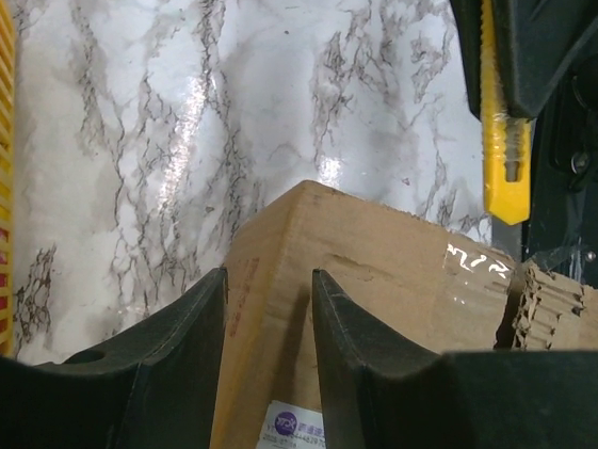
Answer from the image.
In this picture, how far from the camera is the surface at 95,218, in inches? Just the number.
12.3
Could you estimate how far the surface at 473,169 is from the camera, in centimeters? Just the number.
41.7
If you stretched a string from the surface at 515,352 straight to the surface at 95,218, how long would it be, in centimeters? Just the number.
32.8
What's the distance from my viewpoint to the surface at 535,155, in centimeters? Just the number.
44.2
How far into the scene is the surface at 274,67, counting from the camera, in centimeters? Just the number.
36.9
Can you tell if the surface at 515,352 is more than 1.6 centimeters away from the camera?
Yes
